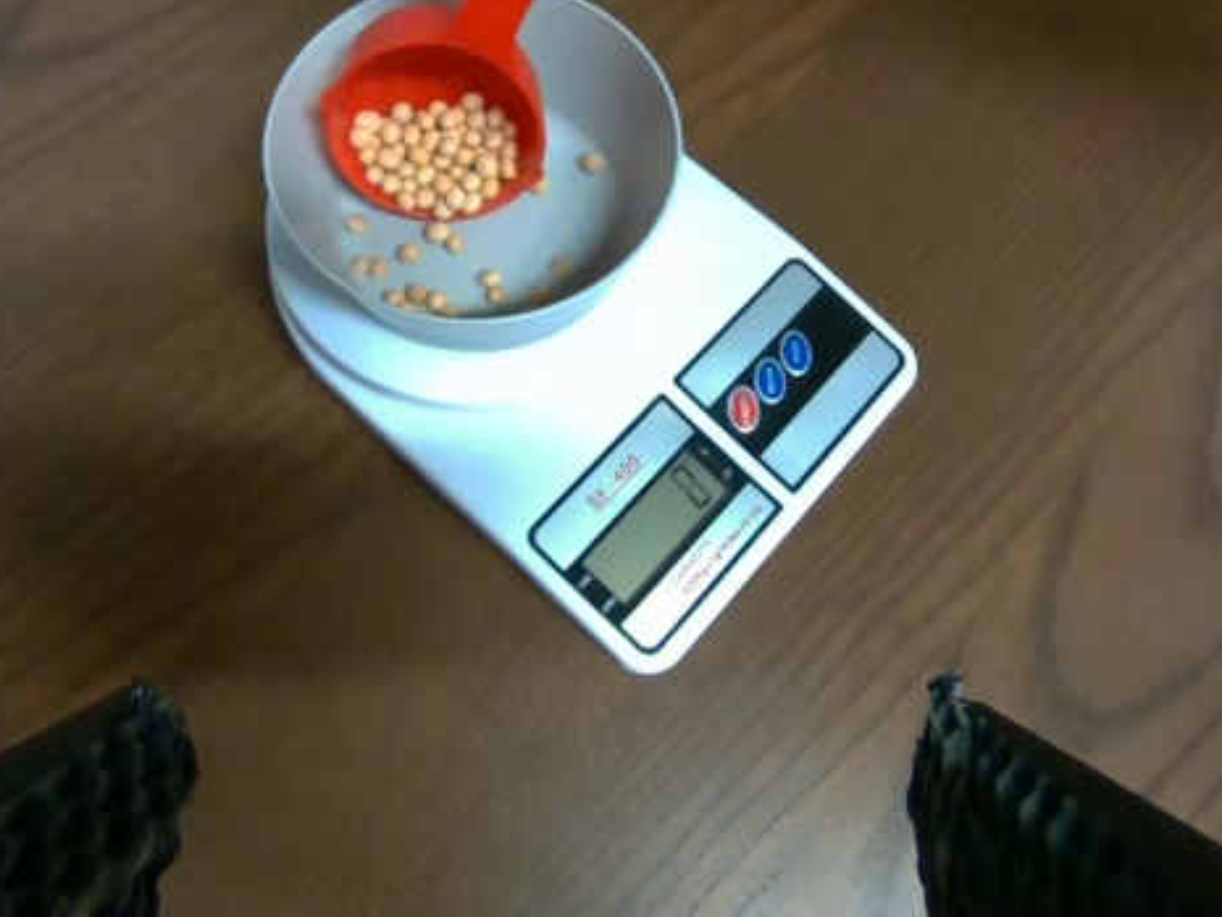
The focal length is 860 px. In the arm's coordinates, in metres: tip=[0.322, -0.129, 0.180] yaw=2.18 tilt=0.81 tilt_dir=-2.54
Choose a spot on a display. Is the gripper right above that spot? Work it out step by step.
Display: pixel (684, 497)
Where the gripper would land: (544, 758)
Gap right in the picture ≈ 0.044 m
Gap up in the picture ≈ 0.081 m
Picture right, in the arm's axes = (cos(yaw), sin(yaw)) = (cos(2.18), sin(2.18)) = (-0.572, 0.820)
Picture up, in the arm's axes = (-sin(yaw), cos(yaw)) = (-0.820, -0.572)
Move = gap right × picture right + gap up × picture up = 0.044 × (-0.572, 0.820) + 0.081 × (-0.820, -0.572) = (-0.092, -0.010) m
Goal = tip + move = (0.322, -0.129) + (-0.092, -0.010) = (0.230, -0.139) m
Distance to move = √((-0.092)² + (-0.010)²) = 0.093 m
Lined up (within 0.02 m)? 0.093 ≥ 0.02, so no
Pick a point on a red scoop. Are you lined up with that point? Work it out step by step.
Red scoop: pixel (437, 51)
Where the gripper would land: (544, 758)
Gap right in the picture ≈ -0.035 m
Gap up in the picture ≈ 0.186 m
Picture right, in the arm's axes = (cos(yaw), sin(yaw)) = (cos(2.18), sin(2.18)) = (-0.572, 0.820)
Picture up, in the arm's axes = (-sin(yaw), cos(yaw)) = (-0.820, -0.572)
Move = gap right × picture right + gap up × picture up = -0.035 × (-0.572, 0.820) + 0.186 × (-0.820, -0.572) = (-0.132, -0.135) m
Goal = tip + move = (0.322, -0.129) + (-0.132, -0.135) = (0.190, -0.264) m
Distance to move = √((-0.132)² + (-0.135)²) = 0.189 m
Lined up (within 0.02 m)? 0.189 ≥ 0.02, so no
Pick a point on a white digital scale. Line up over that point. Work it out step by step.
White digital scale: pixel (637, 445)
Where the gripper would land: (544, 758)
Gap right in the picture ≈ 0.029 m
Gap up in the picture ≈ 0.098 m
Picture right, in the arm's axes = (cos(yaw), sin(yaw)) = (cos(2.18), sin(2.18)) = (-0.572, 0.820)
Picture up, in the arm's axes = (-sin(yaw), cos(yaw)) = (-0.820, -0.572)
Move = gap right × picture right + gap up × picture up = 0.029 × (-0.572, 0.820) + 0.098 × (-0.820, -0.572) = (-0.097, -0.032) m
Goal = tip + move = (0.322, -0.129) + (-0.097, -0.032) = (0.225, -0.161) m
Distance to move = √((-0.097)² + (-0.032)²) = 0.102 m
Lined up already (within 0.02 m)? 0.102 ≥ 0.02, so no
